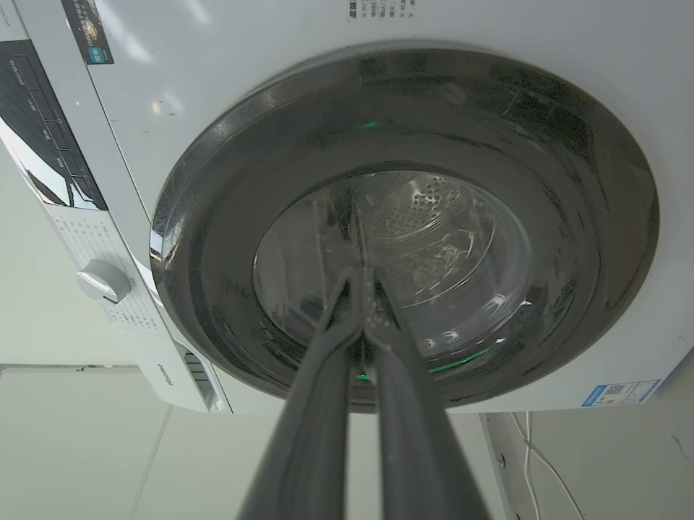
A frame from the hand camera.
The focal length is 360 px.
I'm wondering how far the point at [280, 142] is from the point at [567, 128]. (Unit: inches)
8.6 inches
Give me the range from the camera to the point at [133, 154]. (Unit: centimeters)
32.4 centimeters
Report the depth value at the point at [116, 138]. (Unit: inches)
12.7 inches
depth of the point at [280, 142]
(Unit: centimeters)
26.8 centimeters
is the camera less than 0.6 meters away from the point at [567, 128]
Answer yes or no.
Yes
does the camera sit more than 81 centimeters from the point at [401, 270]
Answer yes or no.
No
